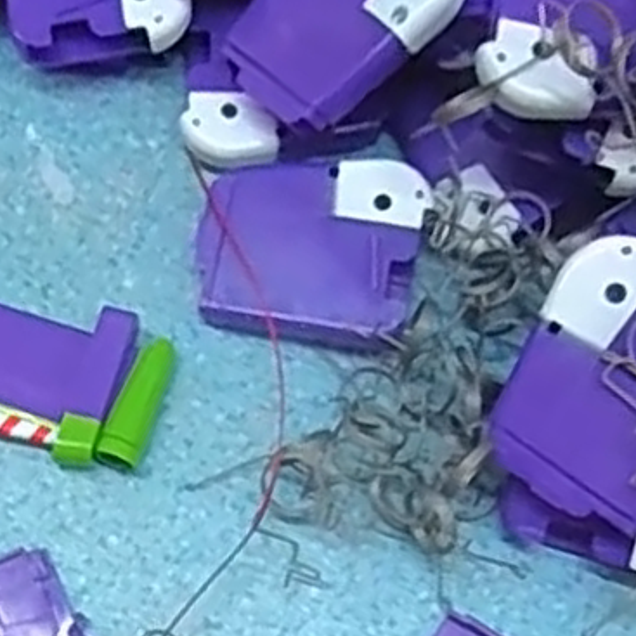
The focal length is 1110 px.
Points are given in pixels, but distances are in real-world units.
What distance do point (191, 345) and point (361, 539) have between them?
0.07m

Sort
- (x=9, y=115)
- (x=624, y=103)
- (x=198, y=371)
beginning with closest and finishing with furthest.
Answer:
1. (x=624, y=103)
2. (x=198, y=371)
3. (x=9, y=115)

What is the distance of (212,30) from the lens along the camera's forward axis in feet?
1.11

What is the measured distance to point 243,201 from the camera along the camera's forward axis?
316mm

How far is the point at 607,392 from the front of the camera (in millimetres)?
272

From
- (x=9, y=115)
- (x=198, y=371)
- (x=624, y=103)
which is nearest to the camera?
(x=624, y=103)

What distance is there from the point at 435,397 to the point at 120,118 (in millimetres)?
131

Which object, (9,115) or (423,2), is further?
(9,115)

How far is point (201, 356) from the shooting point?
1.022 feet

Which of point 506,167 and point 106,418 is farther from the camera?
point 506,167

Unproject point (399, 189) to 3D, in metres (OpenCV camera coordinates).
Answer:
(0.022, -0.035, 0.314)

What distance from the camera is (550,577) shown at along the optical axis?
291mm

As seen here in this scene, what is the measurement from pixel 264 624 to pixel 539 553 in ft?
0.25

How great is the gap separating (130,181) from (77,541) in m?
0.11

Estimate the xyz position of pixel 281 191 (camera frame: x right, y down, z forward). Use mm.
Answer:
(-10, -35, 317)

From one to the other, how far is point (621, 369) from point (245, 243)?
0.11m

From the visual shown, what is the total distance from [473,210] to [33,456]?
0.461 feet

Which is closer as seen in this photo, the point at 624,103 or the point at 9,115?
the point at 624,103

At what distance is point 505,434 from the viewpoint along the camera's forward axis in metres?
0.28

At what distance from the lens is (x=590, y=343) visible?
0.27 meters

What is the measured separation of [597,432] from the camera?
0.27 metres

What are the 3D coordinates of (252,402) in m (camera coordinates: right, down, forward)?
(-0.018, 0.024, 0.308)

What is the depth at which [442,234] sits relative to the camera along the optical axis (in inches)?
12.24
